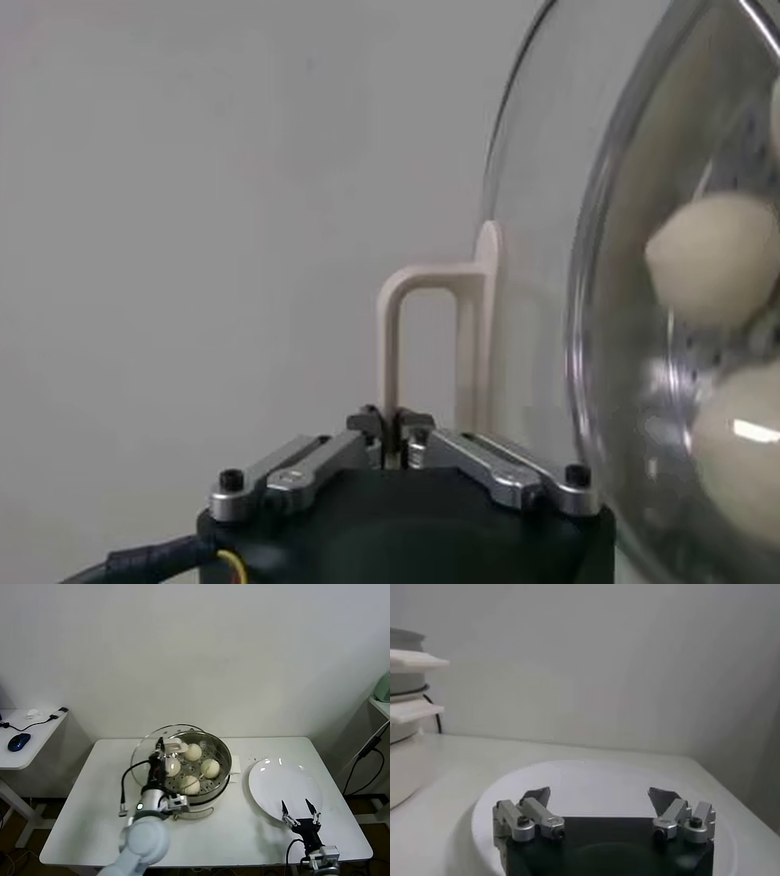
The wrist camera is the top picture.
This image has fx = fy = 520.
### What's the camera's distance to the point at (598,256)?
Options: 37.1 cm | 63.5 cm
37.1 cm

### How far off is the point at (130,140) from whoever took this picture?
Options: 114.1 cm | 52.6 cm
52.6 cm

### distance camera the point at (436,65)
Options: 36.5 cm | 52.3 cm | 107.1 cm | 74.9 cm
52.3 cm

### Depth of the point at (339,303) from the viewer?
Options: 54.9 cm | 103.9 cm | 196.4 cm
54.9 cm

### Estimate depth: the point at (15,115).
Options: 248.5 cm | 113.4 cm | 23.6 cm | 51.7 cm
51.7 cm

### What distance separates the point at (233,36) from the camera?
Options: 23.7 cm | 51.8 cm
51.8 cm

